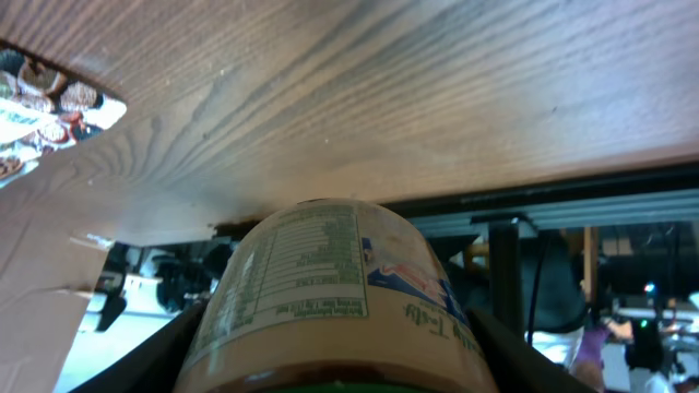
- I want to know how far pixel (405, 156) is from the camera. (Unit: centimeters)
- 25.2 cm
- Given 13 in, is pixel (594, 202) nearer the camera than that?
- Yes
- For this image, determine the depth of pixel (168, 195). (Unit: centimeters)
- 41.0 cm
